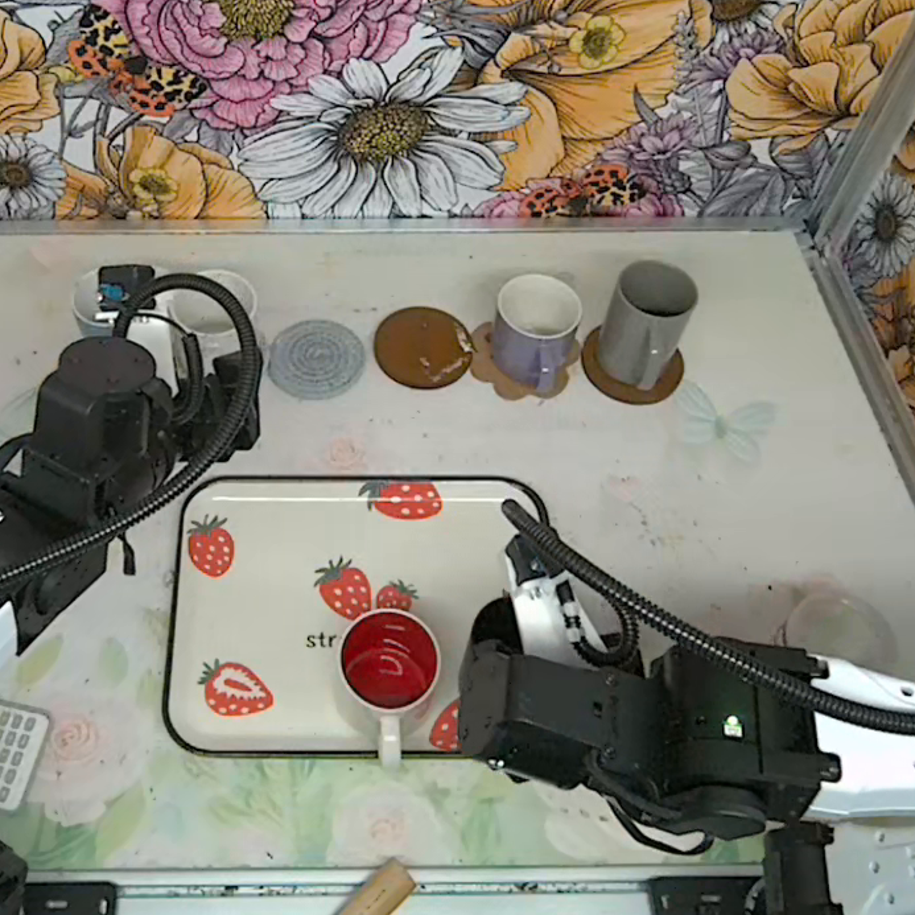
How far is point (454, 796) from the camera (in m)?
0.817
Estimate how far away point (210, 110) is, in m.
1.159
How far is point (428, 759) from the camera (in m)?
0.832
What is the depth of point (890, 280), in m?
1.174
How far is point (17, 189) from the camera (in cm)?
125.9
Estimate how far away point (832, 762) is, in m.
0.454
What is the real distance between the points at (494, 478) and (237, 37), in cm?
54.0
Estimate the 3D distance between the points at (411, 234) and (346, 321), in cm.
17.9
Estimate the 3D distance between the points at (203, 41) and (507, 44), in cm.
33.1
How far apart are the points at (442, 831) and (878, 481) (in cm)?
58.0
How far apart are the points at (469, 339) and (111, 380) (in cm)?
62.6
